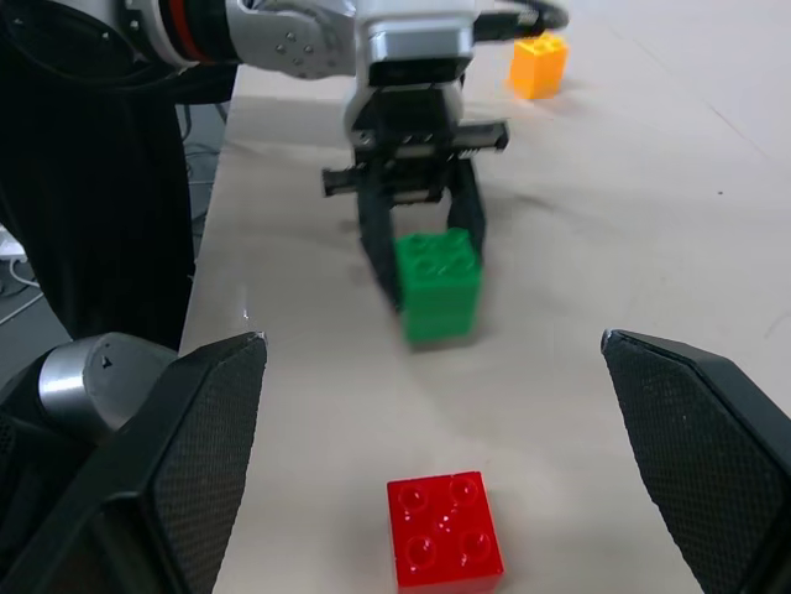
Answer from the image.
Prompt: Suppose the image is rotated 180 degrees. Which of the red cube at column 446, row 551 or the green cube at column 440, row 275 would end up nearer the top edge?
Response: the red cube

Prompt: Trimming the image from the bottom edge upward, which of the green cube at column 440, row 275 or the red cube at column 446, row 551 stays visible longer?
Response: the green cube

